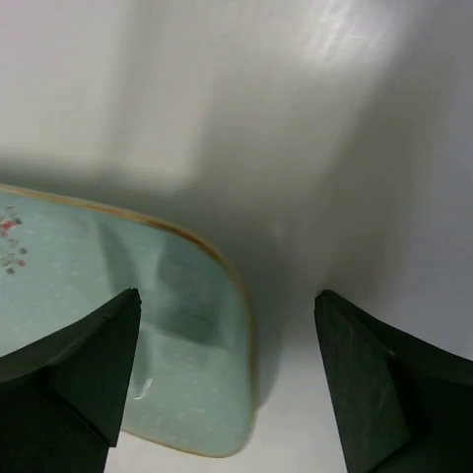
how much left or right till im lined up with the teal plate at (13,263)
Left by 0.111 metres.
What's the distance to the teal plate from the camera position?
0.198 metres.
